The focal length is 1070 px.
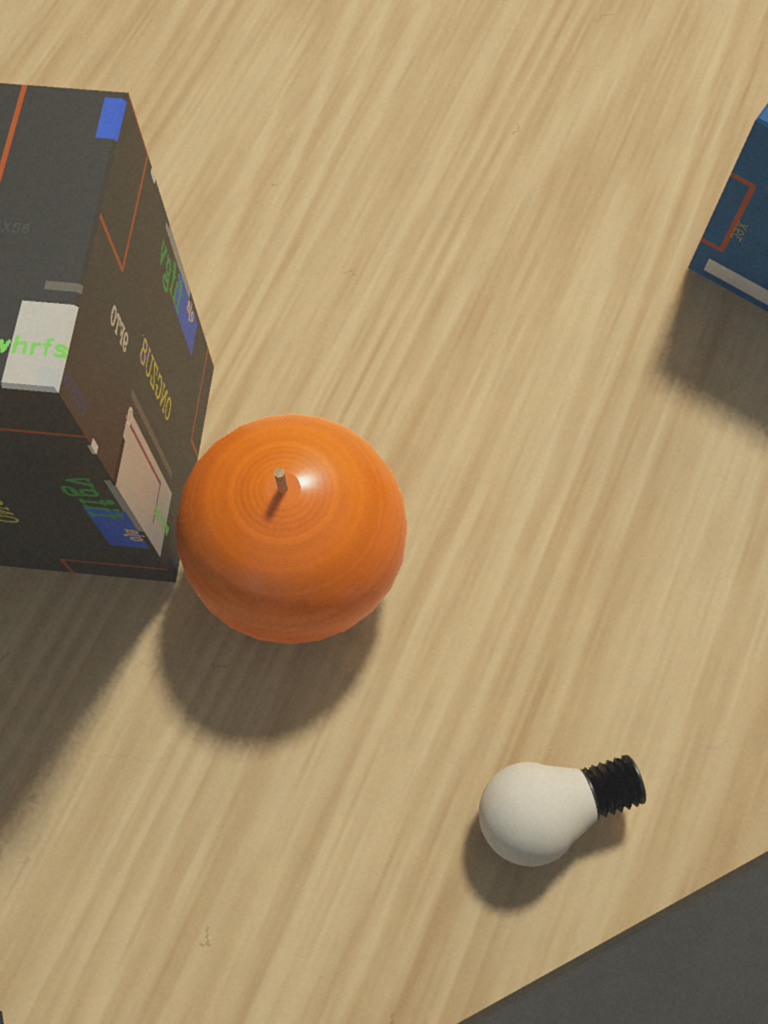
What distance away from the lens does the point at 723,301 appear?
1.154 ft

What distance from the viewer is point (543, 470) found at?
0.330 meters

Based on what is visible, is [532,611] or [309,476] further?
[532,611]

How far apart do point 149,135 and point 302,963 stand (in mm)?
276

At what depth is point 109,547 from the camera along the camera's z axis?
11.47 inches

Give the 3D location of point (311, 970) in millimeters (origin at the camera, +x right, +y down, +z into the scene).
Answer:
(-19, 120, 279)

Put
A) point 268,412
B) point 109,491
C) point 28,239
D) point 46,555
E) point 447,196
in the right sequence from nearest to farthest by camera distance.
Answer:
point 28,239
point 109,491
point 46,555
point 268,412
point 447,196

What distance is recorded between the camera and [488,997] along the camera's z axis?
0.277m

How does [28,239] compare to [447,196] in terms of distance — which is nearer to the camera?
[28,239]

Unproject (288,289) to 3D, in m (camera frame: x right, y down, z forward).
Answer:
(-0.032, -0.074, 0.354)

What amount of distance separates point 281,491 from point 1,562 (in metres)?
0.103

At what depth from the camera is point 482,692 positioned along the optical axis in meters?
0.305

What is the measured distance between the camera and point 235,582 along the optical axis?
0.267 metres

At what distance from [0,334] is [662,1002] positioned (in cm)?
21.3

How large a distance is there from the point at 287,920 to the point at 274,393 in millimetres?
157

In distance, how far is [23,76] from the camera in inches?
15.23

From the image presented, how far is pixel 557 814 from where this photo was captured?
0.883 feet
